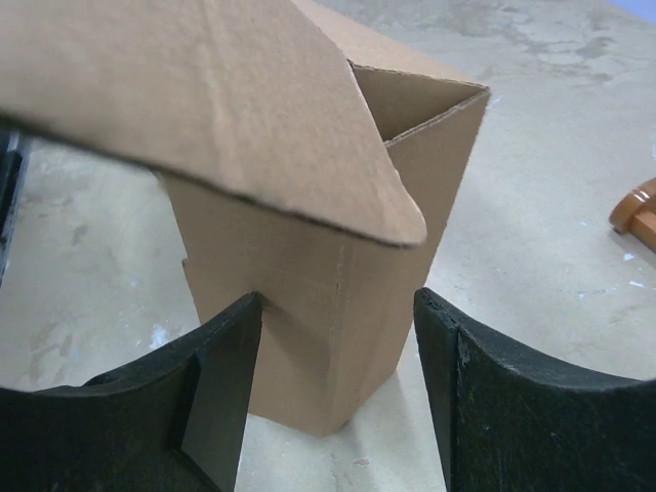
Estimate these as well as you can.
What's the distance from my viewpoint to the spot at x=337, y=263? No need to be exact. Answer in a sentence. From the viewpoint of this photo, the spot at x=337, y=263 is 126 millimeters away.
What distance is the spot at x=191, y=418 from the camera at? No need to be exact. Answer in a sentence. The distance between the lens and the spot at x=191, y=418 is 81 millimeters.
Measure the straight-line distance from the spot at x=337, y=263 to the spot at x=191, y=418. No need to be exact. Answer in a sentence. A straight line from the spot at x=337, y=263 to the spot at x=191, y=418 would be 62 millimeters long.
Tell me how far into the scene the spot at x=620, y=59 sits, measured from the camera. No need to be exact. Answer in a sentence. The spot at x=620, y=59 has a depth from the camera of 402 millimeters.
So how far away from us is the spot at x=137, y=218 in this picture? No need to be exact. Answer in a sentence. Looking through the camera, the spot at x=137, y=218 is about 376 millimeters away.
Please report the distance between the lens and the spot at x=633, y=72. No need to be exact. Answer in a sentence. The spot at x=633, y=72 lies at roughly 387 millimeters from the camera.
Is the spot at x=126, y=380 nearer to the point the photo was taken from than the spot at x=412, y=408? yep
